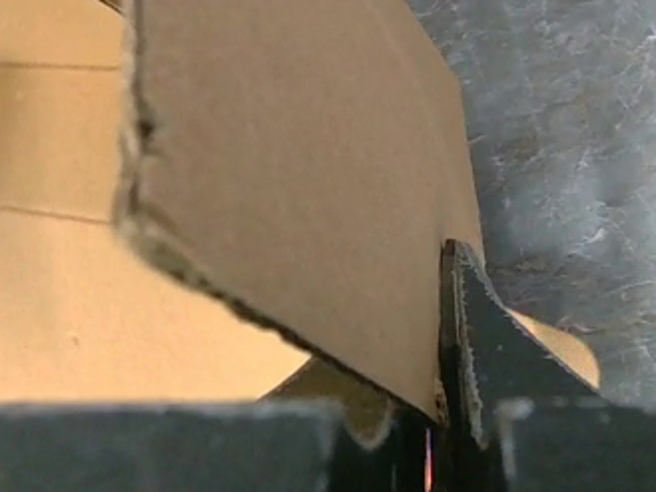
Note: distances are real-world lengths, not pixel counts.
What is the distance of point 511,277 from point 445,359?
194 millimetres

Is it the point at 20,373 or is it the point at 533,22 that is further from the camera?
the point at 20,373

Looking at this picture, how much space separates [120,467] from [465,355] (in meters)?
0.06

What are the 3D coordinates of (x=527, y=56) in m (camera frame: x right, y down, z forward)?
(0.071, -0.068, 0.268)

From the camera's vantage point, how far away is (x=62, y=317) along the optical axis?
339mm

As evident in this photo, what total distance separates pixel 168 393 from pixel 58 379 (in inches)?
2.05

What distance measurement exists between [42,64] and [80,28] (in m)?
0.05

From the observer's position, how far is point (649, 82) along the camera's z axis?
0.25 m

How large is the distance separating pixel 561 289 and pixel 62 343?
20.3cm

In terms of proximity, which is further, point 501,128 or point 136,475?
point 501,128

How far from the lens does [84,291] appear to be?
0.33m

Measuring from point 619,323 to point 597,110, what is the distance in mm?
76

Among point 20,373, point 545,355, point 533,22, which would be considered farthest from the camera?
point 20,373

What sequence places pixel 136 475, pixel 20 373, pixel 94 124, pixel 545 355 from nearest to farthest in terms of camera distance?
pixel 136 475 < pixel 545 355 < pixel 94 124 < pixel 20 373

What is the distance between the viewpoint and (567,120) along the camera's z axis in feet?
0.87

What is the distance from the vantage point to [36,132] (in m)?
0.33

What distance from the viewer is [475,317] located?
0.10 m

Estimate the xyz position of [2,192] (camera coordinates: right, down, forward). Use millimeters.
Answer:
(-132, -23, 341)

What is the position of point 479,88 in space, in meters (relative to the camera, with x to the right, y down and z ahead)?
(0.055, -0.057, 0.275)

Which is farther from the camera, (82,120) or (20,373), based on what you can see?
(20,373)

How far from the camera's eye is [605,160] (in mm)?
262

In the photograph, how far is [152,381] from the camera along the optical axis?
12.84 inches

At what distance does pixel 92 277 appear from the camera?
33.1cm
